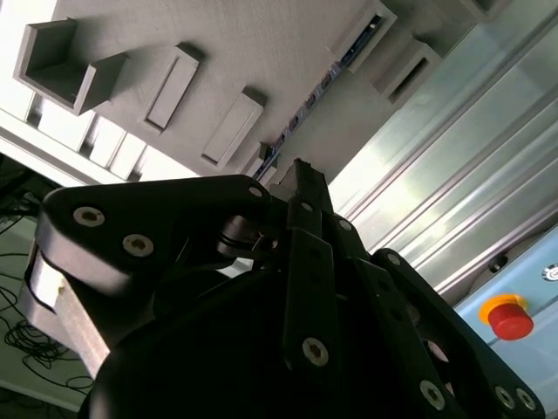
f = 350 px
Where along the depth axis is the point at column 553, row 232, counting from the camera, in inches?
9.8
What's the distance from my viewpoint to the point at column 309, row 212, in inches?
4.7
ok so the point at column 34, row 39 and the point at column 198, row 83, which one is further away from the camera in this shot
point at column 198, row 83
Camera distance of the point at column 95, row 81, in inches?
7.6
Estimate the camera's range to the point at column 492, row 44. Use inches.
8.3
